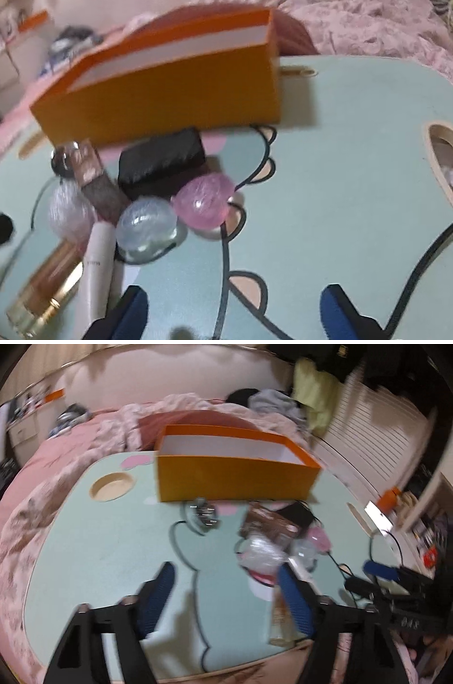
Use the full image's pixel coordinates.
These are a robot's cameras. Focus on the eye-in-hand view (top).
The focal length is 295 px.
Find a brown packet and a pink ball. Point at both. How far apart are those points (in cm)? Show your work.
Brown packet: at (98, 183), depth ≈ 16.4 cm
Pink ball: at (206, 202), depth ≈ 16.5 cm
Offset in the image plane ≈ 6.7 cm
Depth offset = 16.5 - 16.4 = 0.1 cm
Total distance = sqrt(offset in the image plane^2 + depth offset^2) = sqrt(6.7^2 + 0.1^2) = 6.7 cm
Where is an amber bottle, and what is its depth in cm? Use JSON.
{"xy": [48, 298], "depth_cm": 14.6}
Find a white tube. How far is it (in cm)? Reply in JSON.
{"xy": [98, 269], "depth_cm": 14.5}
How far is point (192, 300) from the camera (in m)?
0.141
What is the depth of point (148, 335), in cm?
13.2
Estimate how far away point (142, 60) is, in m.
0.308
